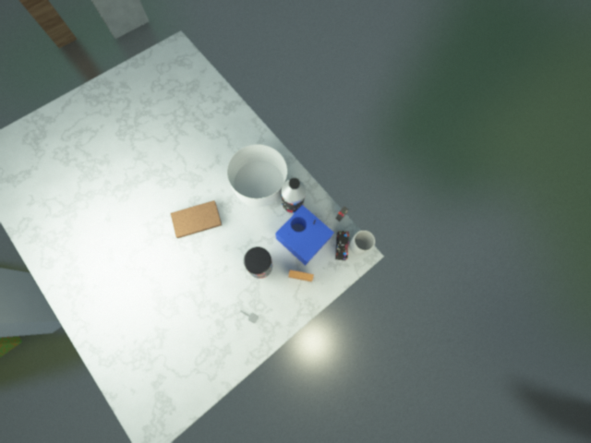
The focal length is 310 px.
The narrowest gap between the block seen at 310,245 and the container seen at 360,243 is 2.2 inches.
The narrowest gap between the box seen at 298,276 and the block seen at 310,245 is 1.1 inches.
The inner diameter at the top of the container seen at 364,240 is 2.2 inches.
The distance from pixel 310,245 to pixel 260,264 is 6.0 inches.
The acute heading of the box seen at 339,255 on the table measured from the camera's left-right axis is 85°.
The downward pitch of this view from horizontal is 73°.
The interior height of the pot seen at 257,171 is 3.3 inches.
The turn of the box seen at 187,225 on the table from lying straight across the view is 18°.
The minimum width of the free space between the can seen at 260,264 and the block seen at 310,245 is 2.1 inches.
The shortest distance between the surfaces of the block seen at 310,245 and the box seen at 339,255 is 0.7 inches.
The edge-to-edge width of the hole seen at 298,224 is 1.8 inches.
